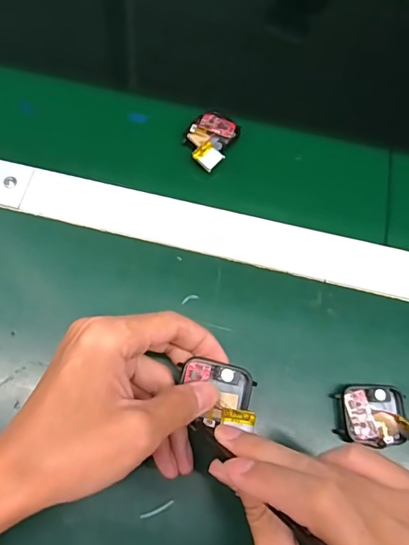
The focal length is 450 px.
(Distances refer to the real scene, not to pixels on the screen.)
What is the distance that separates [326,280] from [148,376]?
0.160 meters

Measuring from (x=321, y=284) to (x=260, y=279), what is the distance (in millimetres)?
47

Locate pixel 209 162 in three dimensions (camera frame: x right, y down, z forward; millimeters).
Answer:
(4, -92, 370)

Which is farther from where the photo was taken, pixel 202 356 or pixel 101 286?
pixel 101 286

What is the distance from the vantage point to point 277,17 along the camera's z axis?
1029mm

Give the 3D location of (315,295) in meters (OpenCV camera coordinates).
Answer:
(0.084, 0.017, 0.353)

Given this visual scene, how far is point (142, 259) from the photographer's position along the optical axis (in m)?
0.345

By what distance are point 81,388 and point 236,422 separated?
9.7 cm

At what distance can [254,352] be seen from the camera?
1.088 feet

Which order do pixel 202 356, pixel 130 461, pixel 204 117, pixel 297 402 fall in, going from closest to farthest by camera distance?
pixel 130 461
pixel 202 356
pixel 297 402
pixel 204 117

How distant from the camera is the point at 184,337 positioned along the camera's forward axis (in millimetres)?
269

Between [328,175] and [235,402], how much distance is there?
21.9 centimetres

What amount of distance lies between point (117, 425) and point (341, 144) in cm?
30.8

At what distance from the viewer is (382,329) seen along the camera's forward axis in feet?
1.154

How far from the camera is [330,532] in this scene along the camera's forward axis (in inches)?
7.47

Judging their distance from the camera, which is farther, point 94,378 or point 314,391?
point 314,391

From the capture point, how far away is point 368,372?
34.2 centimetres

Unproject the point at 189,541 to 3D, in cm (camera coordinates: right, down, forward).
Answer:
(-1.0, 16.5, 29.3)

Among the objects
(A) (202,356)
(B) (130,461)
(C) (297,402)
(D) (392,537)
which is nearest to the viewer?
(D) (392,537)

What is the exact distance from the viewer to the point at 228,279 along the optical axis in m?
0.350

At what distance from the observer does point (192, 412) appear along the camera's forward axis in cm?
26.1

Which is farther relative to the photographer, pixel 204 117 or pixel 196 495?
pixel 204 117

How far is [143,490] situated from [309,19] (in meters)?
1.066
